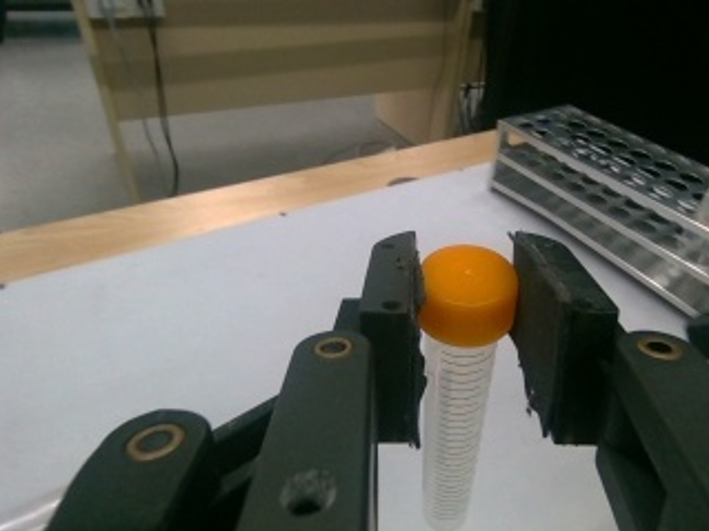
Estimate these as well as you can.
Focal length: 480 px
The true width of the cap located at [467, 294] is 1.8 centimetres.
